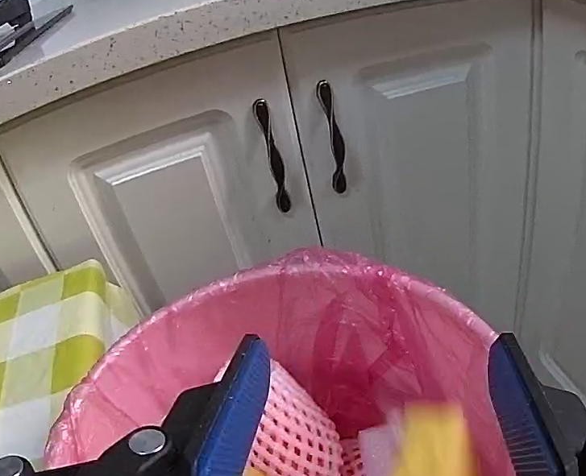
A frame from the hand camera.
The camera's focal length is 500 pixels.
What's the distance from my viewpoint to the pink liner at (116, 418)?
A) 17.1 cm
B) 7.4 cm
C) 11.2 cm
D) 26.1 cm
D
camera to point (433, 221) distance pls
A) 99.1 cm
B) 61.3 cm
B
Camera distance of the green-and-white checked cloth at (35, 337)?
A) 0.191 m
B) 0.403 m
B
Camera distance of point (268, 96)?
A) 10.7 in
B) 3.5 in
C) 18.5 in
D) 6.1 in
C
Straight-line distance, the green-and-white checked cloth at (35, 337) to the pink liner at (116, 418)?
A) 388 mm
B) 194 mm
B
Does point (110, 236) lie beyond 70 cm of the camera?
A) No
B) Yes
A
